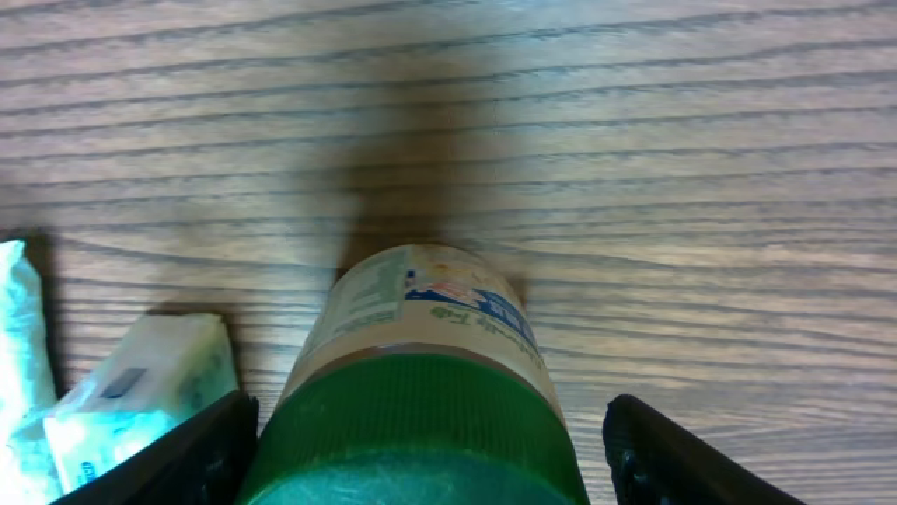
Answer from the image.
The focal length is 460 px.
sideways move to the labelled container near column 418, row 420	4 mm to the left.
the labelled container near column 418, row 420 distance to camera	71 mm.
